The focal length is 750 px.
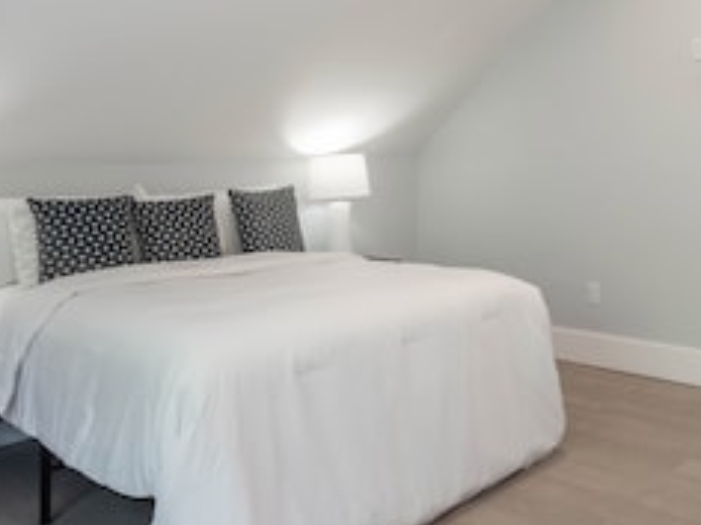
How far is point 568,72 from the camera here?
402 cm

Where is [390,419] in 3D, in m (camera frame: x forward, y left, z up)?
(2.46, -0.16, -0.46)

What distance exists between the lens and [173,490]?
2104 millimetres

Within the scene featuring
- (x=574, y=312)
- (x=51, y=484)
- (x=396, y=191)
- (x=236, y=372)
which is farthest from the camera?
(x=396, y=191)

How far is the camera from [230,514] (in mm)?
2073

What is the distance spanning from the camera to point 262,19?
11.0 ft

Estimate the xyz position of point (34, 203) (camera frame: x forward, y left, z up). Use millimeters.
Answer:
(3415, 1239, 287)

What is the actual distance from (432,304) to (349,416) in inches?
19.1

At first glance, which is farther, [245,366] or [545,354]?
[545,354]

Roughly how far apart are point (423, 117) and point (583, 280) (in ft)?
4.77

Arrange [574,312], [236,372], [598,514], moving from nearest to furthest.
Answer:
[236,372] → [598,514] → [574,312]

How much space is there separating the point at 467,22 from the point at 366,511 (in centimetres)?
260

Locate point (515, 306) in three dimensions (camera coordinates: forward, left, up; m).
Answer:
(2.84, -0.65, -0.16)

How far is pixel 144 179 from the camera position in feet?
13.5

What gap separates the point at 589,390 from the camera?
376 centimetres

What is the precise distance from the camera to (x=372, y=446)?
2.41 metres

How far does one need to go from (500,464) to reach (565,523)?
0.34m

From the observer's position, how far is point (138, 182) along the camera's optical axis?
408 cm

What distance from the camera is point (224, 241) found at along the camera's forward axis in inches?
164

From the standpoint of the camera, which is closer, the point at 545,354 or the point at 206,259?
the point at 545,354

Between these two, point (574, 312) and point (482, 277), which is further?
point (574, 312)

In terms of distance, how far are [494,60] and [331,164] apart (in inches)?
46.3

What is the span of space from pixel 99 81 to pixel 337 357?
5.85 feet
